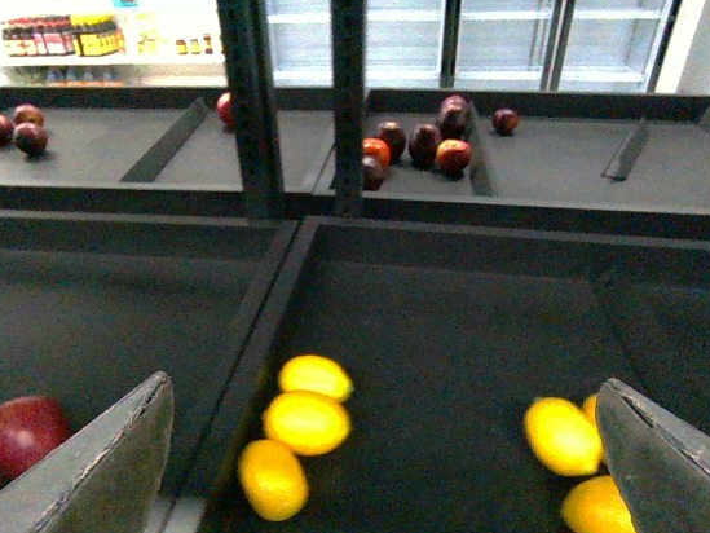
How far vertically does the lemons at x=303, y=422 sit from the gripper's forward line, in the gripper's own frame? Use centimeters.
down: 31.8
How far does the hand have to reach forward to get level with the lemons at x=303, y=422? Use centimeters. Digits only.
30.4
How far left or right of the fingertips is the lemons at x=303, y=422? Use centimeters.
left: 4.8
